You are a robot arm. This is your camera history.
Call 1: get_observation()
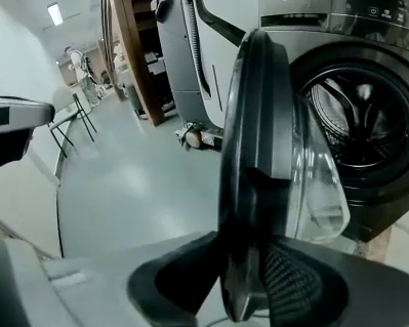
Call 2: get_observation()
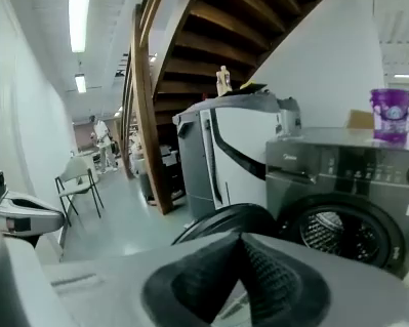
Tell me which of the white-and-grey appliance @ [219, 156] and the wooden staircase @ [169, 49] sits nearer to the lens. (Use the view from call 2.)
Should be the white-and-grey appliance.
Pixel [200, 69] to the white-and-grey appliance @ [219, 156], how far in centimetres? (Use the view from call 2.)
It's about 115.8 centimetres.
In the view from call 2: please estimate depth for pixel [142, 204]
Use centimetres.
It's 210.0 centimetres away.
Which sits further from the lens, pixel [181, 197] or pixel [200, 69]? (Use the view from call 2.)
Pixel [181, 197], by depth.
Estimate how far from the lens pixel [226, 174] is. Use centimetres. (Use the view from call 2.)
Roughly 86.7 centimetres.
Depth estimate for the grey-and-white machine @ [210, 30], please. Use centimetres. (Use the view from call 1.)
Estimated at 54.8 centimetres.
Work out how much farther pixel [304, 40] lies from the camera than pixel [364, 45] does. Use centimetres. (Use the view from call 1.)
It's 9.8 centimetres farther away.
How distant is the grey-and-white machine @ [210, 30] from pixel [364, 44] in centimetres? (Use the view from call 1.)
Estimated: 60.1 centimetres.
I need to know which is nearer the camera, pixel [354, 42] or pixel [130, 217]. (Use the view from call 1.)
Pretty sure it's pixel [354, 42].
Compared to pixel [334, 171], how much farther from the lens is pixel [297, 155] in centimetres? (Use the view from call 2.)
Pixel [297, 155] sits 9.0 centimetres further back.
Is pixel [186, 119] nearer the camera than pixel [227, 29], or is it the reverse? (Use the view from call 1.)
Looks like pixel [227, 29].
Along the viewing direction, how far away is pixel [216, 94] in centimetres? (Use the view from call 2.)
192.8 centimetres or so.
